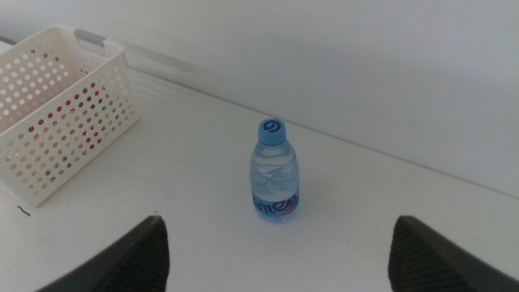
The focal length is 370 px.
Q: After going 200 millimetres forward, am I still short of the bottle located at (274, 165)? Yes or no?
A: yes
